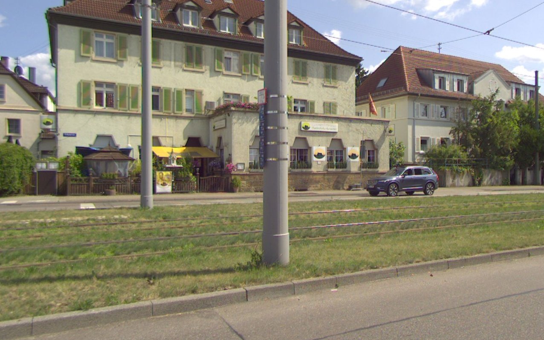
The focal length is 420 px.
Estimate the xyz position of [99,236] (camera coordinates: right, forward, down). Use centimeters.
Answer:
(-339, 859, 125)

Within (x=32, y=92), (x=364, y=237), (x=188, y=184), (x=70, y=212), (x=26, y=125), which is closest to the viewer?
(x=364, y=237)

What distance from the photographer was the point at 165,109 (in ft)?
94.3

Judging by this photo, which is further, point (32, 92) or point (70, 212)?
point (32, 92)

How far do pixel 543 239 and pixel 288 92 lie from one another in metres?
21.5

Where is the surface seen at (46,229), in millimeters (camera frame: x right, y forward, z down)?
(-4937, 9667, 1256)

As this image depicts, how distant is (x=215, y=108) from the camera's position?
28.1 metres

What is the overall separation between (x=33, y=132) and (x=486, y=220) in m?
42.1

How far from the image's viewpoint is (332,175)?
29297 mm

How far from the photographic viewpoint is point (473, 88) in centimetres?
4243

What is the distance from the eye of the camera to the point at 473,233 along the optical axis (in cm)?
825

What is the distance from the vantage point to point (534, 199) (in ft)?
57.6

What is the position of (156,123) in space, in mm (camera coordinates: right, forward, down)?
(-7640, 28601, -3018)

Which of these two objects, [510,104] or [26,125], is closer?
[26,125]

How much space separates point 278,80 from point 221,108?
22192mm

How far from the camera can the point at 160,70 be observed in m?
28.6

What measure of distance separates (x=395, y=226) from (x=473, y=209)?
5.48 meters

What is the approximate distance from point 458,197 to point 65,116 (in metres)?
22.7

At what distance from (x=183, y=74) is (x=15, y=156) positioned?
1161cm

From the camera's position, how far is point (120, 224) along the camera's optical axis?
10463 millimetres

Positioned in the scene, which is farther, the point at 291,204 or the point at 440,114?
the point at 440,114

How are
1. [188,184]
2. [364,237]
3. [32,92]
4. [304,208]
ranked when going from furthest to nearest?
[32,92] > [188,184] > [304,208] > [364,237]

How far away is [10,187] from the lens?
22432 millimetres
